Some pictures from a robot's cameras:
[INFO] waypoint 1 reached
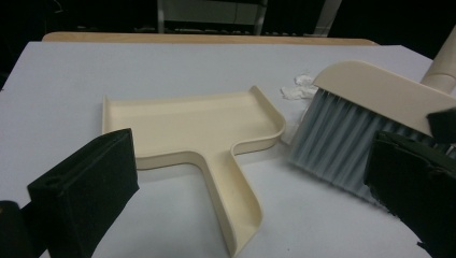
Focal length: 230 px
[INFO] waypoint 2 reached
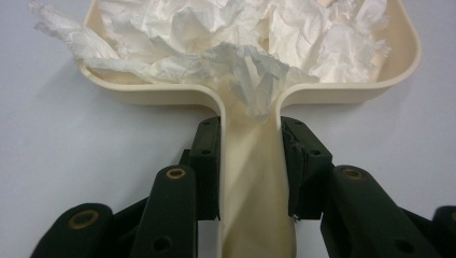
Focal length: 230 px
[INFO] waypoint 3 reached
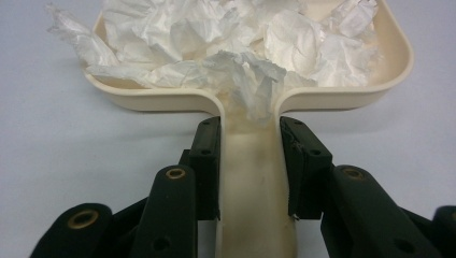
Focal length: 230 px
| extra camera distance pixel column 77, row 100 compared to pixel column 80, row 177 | 1.0 inches |
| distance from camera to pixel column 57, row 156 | 4.7 inches |
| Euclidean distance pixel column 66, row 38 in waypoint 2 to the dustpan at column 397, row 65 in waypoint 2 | 5.7 inches |
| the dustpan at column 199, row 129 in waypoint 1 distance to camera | 9.4 inches |
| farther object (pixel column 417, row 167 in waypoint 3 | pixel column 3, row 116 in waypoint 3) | Pixel column 3, row 116 in waypoint 3 |
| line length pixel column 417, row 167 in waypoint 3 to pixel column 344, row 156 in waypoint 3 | 1.3 inches |
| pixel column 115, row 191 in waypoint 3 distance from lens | 4.3 inches |
